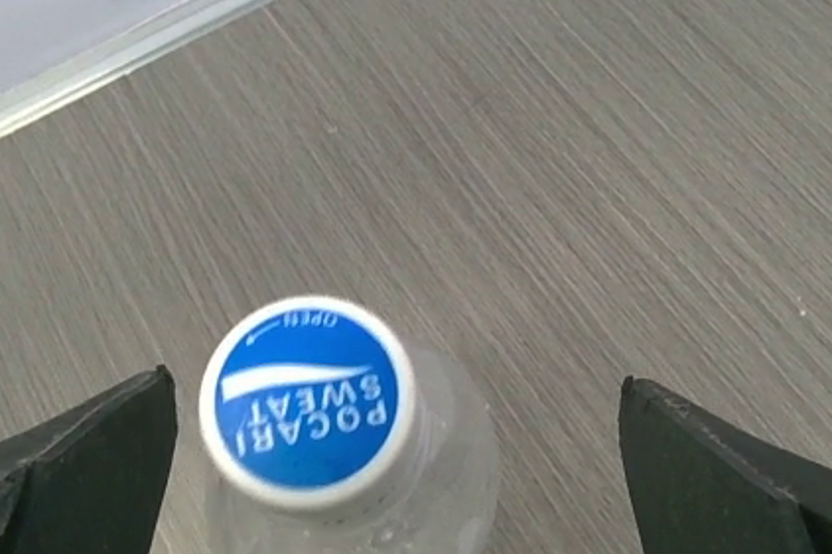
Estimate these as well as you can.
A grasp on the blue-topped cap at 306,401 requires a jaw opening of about 2.8 cm.
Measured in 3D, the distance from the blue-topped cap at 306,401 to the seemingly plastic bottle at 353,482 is 1.2 cm.
